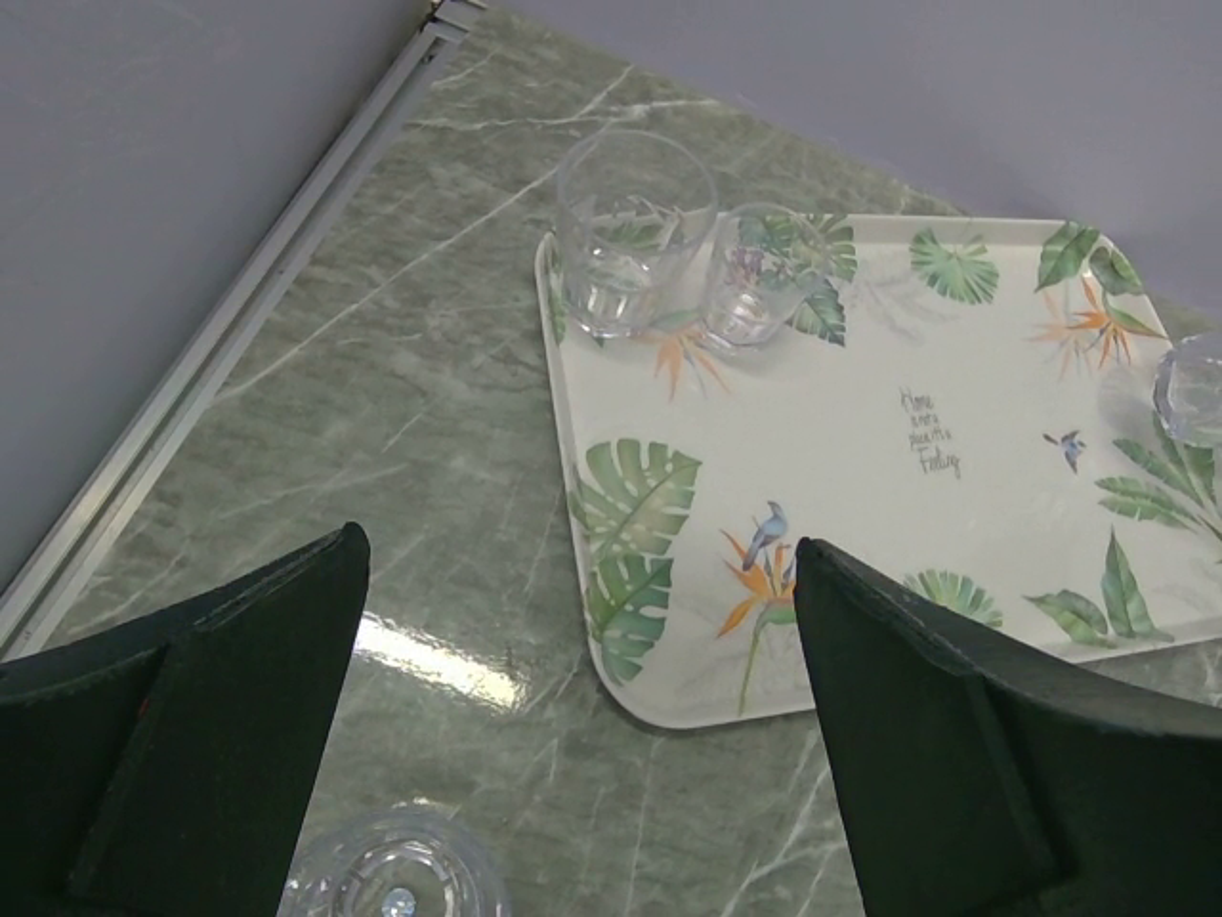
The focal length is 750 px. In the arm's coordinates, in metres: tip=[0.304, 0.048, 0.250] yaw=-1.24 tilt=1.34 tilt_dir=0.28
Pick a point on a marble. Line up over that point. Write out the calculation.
Marble: at (384, 405)
Spot straight below the gripper: (490, 709)
Offset right in the picture ≈ -0.070 m
Offset up in the picture ≈ 0.154 m
Picture right, in the arm's axes = (cos(yaw), sin(yaw)) = (cos(-1.24), sin(-1.24)) = (0.325, -0.946)
Picture up, in the arm's axes = (-sin(yaw), cos(yaw)) = (0.946, 0.325)
Move = offset right × picture right + offset up × picture up = -0.070 × (0.325, -0.946) + 0.154 × (0.946, 0.325) = (0.123, 0.116) m
Goal = tip + move = (0.304, 0.048) + (0.123, 0.116) = (0.427, 0.164) m
Length of the move = √(0.123² + 0.116²) = 0.169 m
Lined up already (within 0.02 m)? 0.169 ≥ 0.02, so no
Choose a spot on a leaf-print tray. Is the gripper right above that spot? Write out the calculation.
Leaf-print tray: at (948, 421)
Spot straight below the gripper: (490, 709)
Offset right in the picture ≈ 0.272 m
Offset up in the picture ≈ 0.183 m
Picture right, in the arm's axes = (cos(yaw), sin(yaw)) = (cos(-1.24), sin(-1.24)) = (0.325, -0.946)
Picture up, in the arm's axes = (-sin(yaw), cos(yaw)) = (0.946, 0.325)
Move = offset right × picture right + offset up × picture up = 0.272 × (0.325, -0.946) + 0.183 × (0.946, 0.325) = (0.262, -0.198) m
Goal = tip + move = (0.304, 0.048) + (0.262, -0.198) = (0.566, -0.150) m
Length of the move = √(0.262² + (-0.198)²) = 0.328 m
Lined up (within 0.02 m)? 0.328 ≥ 0.02, so no
